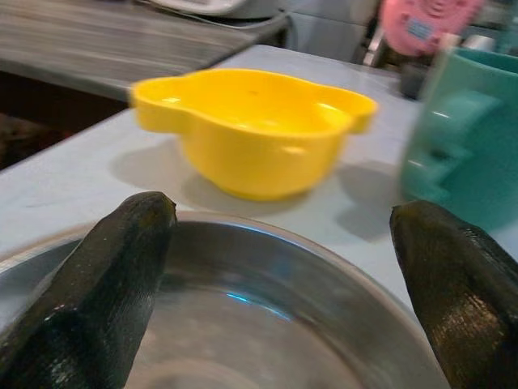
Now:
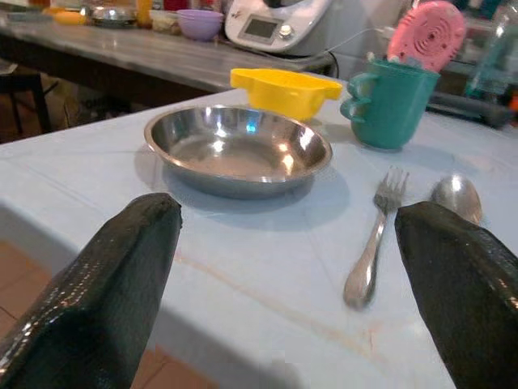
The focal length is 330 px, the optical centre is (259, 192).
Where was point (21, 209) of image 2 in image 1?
out of view
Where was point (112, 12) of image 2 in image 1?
out of view
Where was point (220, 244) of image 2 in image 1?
out of view
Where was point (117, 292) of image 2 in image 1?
on the gripper
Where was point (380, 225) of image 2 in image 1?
out of view
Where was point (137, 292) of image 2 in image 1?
on the gripper
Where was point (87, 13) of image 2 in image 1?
out of view
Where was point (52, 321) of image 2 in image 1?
on the gripper
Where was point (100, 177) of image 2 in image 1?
out of view
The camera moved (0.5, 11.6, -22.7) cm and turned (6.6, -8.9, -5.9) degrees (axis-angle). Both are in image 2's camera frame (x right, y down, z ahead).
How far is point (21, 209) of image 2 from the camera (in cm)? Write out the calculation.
In image 1: out of view, so can't triangulate
Estimated depth ≈ 19.5 cm
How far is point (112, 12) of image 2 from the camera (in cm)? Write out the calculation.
In image 1: out of view, so can't triangulate
Estimated depth ≈ 101.7 cm
